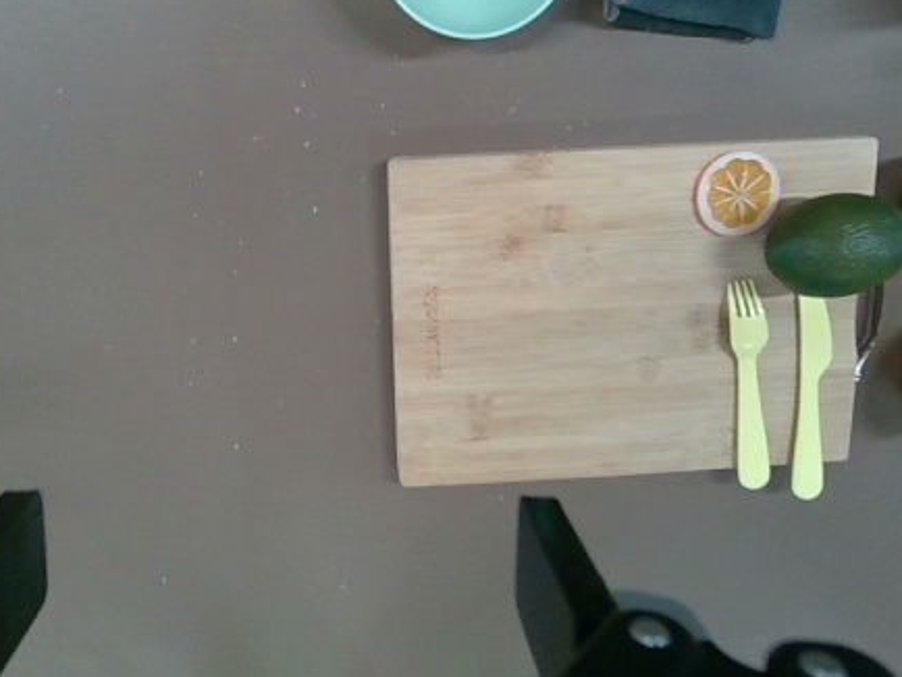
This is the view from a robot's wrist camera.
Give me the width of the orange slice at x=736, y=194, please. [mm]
Approximately 57mm.

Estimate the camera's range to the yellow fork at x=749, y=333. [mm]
Estimated at 544mm.

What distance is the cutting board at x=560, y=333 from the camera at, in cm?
55.3cm from the camera.

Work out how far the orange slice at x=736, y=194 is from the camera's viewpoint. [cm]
That's 53.1cm.

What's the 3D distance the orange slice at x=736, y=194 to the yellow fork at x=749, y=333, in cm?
It comes to 9.7cm.

